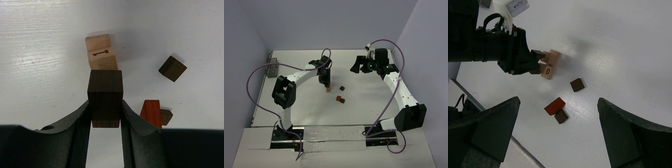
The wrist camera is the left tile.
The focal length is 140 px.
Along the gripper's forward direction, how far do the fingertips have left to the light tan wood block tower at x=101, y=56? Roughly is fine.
4 cm
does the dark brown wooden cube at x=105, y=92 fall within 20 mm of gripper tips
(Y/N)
N
